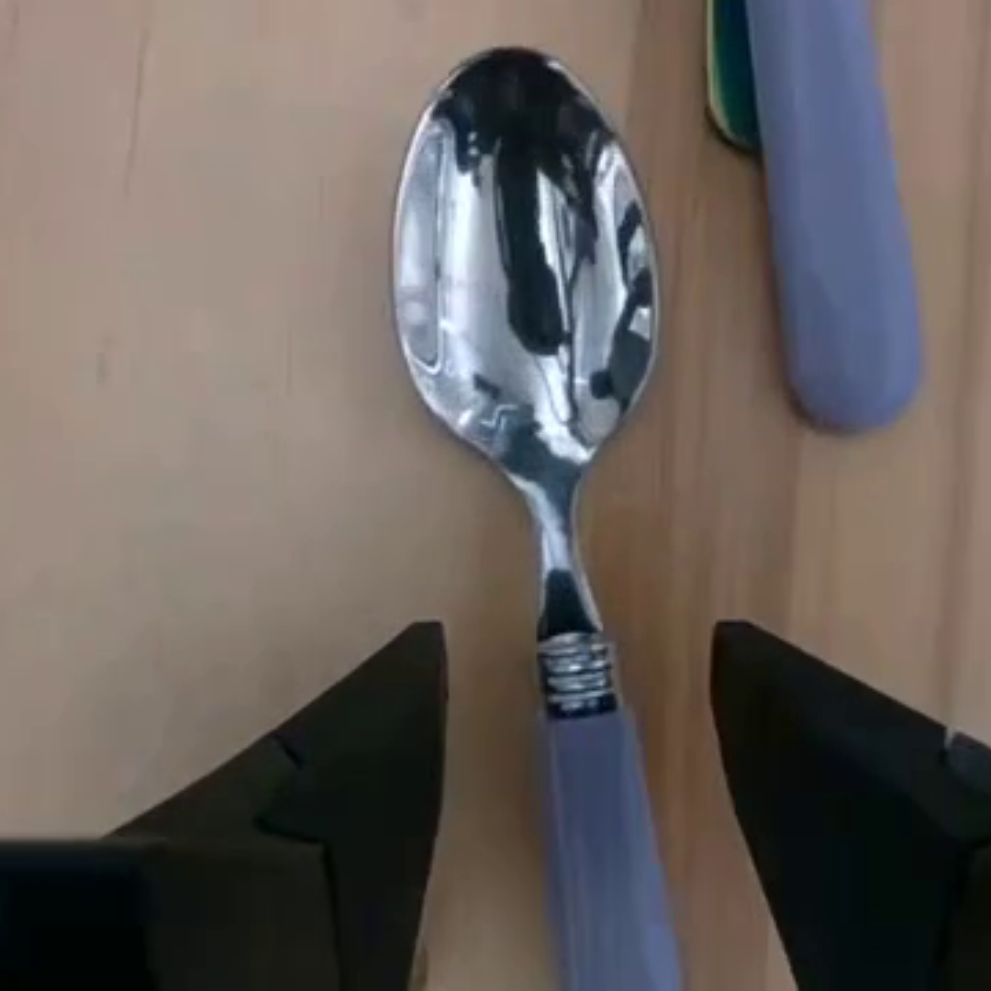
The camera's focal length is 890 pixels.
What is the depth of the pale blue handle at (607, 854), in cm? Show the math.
Real size: about 1.4 cm
Edges: (550, 864), (655, 847)
Apparent size = sqrt((655 - 550)^2 + (864 - 847)^2) = 106 px
Distance from the camera = focal length * real size / apparent size = 890 * 1.4 / 106 = 11.8 cm
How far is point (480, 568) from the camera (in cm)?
12.0
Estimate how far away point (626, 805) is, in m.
0.112
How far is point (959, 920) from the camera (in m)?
0.060
